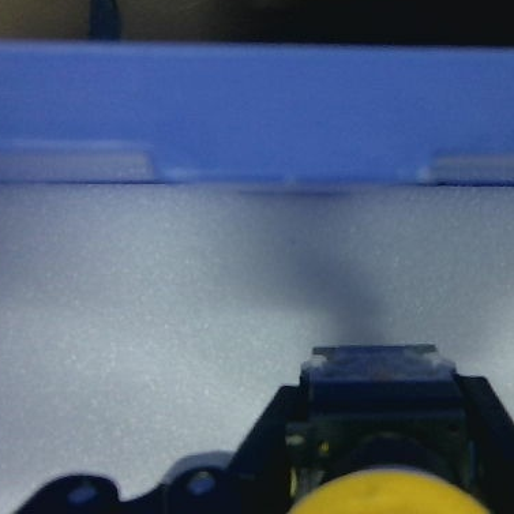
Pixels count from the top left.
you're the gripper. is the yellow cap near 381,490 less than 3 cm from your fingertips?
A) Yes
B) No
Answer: B
